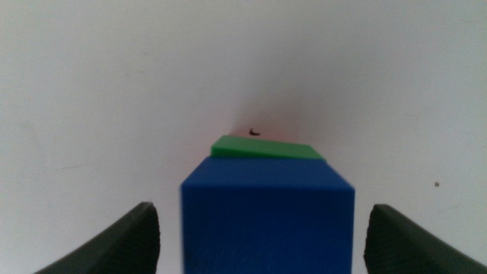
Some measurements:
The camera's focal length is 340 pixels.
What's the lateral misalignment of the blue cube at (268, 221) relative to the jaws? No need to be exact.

Estimate: 2mm to the right.

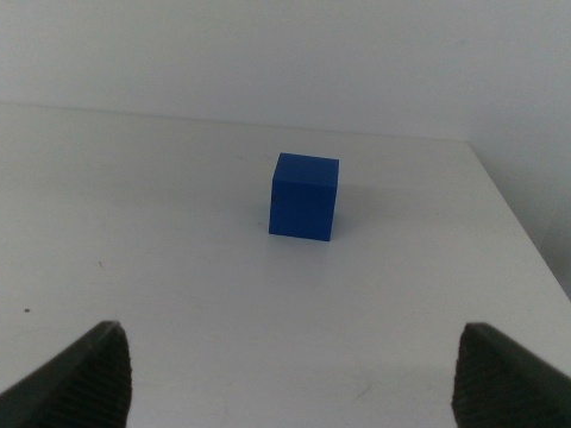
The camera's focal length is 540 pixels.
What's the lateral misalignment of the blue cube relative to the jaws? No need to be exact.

Estimate: 21mm to the right.

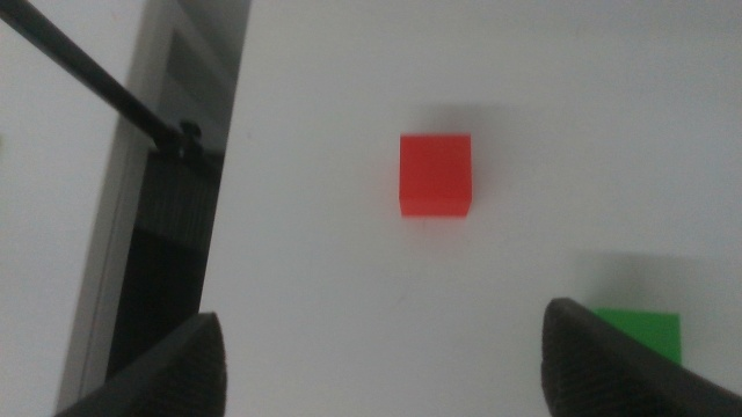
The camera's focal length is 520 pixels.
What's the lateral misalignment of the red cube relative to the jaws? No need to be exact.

Estimate: 41mm to the right.

